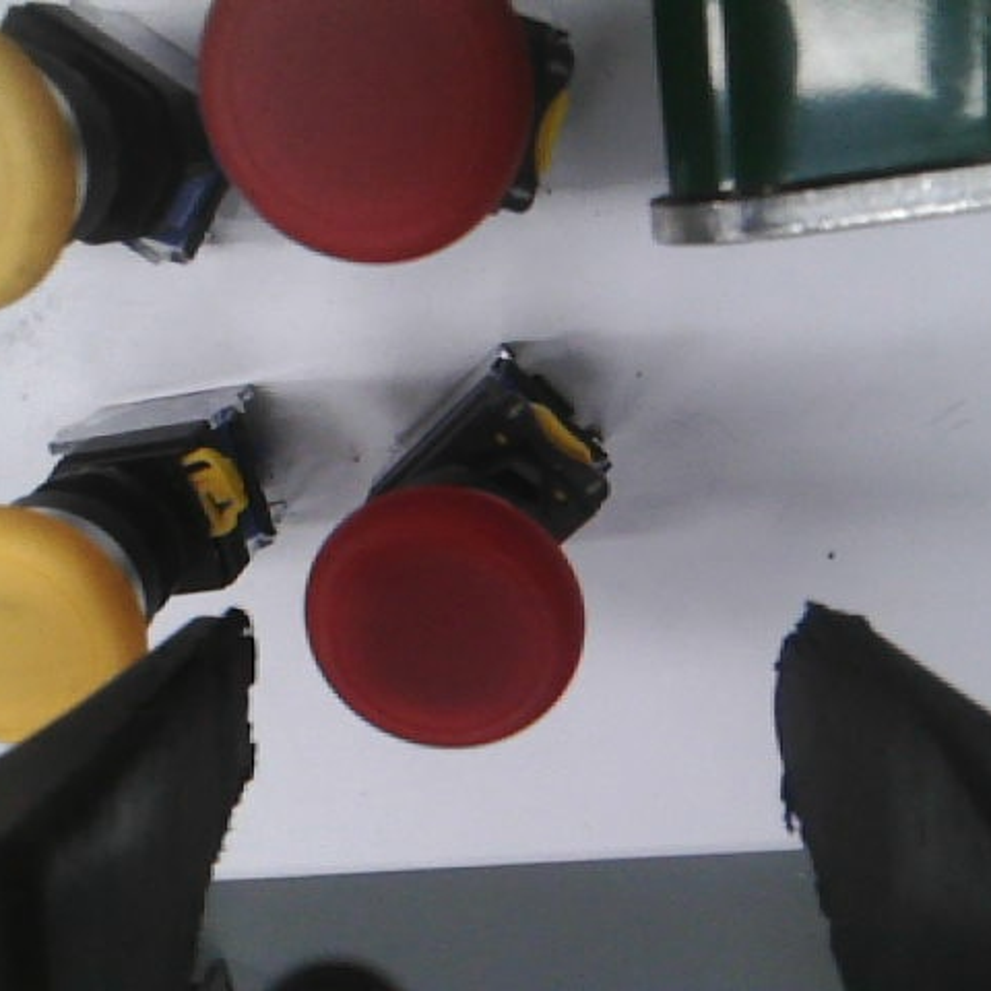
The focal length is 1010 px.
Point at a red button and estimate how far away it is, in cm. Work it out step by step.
Position in the image: (442, 597)
Endpoints: (308, 617), (583, 617)
Span in pixels = 583 − 308 = 275 px
True span ≈ 3.7 cm
Distance = focal length × true span ÷ span in pixels = 1010 × 3.7 ÷ 275 = 13.6 cm
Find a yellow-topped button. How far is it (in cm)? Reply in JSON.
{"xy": [11, 614], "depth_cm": 14.4}
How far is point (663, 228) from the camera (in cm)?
12.6
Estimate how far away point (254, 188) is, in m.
0.120
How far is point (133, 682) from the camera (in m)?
0.098
